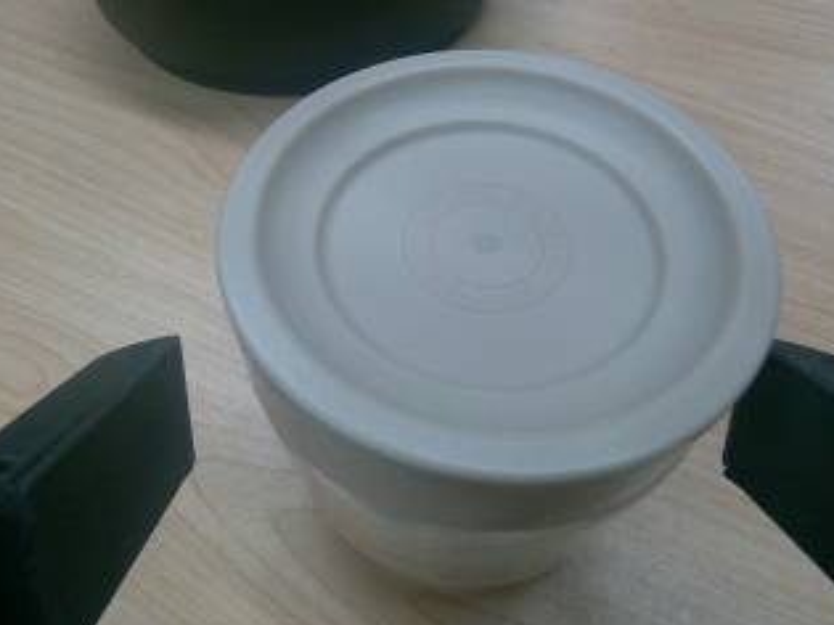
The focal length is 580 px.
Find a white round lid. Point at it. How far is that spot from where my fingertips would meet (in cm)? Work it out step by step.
Where the fingertips would meet: pixel (452, 350), depth ~ 11.2 cm
White round lid: pixel (499, 252), depth ~ 8.7 cm
Ahead = object depth - fingertip depth = 8.7 - 11.2 = -2.5 cm
Right of the fingertips ~ 0.5 cm
Down from the fingertips ~ -1.6 cm
Total distance = sqrt(ahead**2 + right**2 + down**2) = sqrt((-2.5)**2 + 0.5**2 + (-1.6)**2) = 3.0 cm
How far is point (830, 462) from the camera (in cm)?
7.2
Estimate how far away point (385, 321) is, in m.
0.081
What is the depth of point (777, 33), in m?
0.255
